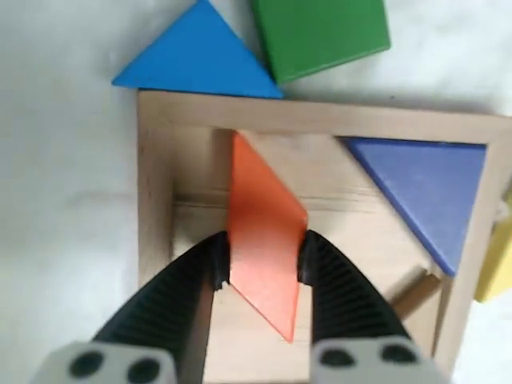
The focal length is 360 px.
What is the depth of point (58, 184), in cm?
11.2
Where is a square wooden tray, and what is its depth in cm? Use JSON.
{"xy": [156, 200], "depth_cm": 11.6}
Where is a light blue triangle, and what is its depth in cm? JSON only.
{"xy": [197, 60], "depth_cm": 10.4}
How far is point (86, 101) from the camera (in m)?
0.107
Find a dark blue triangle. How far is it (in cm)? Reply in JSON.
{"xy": [423, 192], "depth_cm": 12.9}
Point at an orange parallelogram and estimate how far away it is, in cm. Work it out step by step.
Location: (265, 232)
Edge pixels: (228, 235), (302, 240)
Span in the image = √((302 − 228)² + (240 − 235)²) = 74 px
Physical span ≈ 2.6 cm
Depth = focal length × physical span ÷ span in the image = 360 × 2.6 ÷ 74 = 12.6 cm
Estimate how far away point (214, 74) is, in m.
0.106
